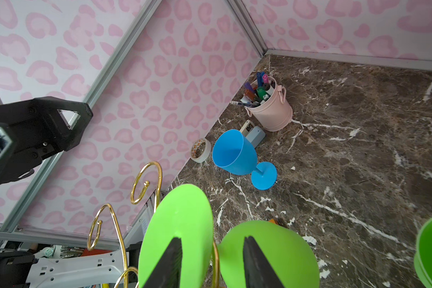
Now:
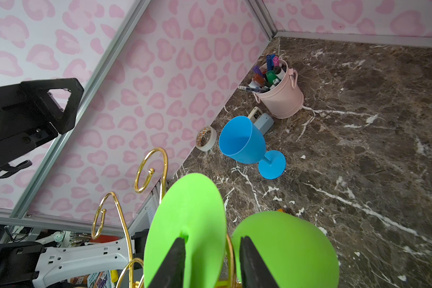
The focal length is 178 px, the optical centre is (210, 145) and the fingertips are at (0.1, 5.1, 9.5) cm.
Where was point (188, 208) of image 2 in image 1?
[180, 216]
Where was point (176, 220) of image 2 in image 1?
[170, 227]
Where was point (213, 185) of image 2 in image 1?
[205, 196]
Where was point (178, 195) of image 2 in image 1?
[171, 206]
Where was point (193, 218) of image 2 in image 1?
[185, 226]
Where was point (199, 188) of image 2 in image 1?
[191, 199]
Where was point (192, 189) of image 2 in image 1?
[185, 199]
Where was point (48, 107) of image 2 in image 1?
[56, 124]
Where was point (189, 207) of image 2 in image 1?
[182, 216]
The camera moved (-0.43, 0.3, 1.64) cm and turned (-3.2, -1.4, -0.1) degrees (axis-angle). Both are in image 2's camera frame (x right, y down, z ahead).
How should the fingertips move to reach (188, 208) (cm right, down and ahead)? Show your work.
In image 1: (180, 216)
Lens distortion: small
With the camera's turn undone = (180, 216) rotated by (3.2, 1.4, 0.1) degrees = (185, 204)
Shift in y = 204 - 208 = -4 px, too small to triangulate
Estimated depth: about 11.4 cm
Right of the camera: about -1.4 cm
Down from the camera: about 3.8 cm
From the fingertips = (right, down, depth) - fingertips = (-1.4, 3.8, 11.4) - (0.1, 5.1, 9.5) = (-1.5, -1.3, 1.9) cm
Between the fingers? no
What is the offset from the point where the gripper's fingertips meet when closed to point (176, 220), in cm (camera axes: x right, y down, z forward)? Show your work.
In image 1: (170, 227)
Lens distortion: small
With the camera's turn undone = (170, 227) rotated by (3.2, 1.4, 0.1) degrees = (175, 215)
Shift in y = 215 - 220 = -5 px, too small to triangulate
Estimated depth: about 11.9 cm
Right of the camera: about -2.3 cm
Down from the camera: about 4.7 cm
From the fingertips = (right, down, depth) - fingertips = (-2.3, 4.7, 11.9) - (0.1, 5.1, 9.5) = (-2.4, -0.4, 2.4) cm
Between the fingers? no
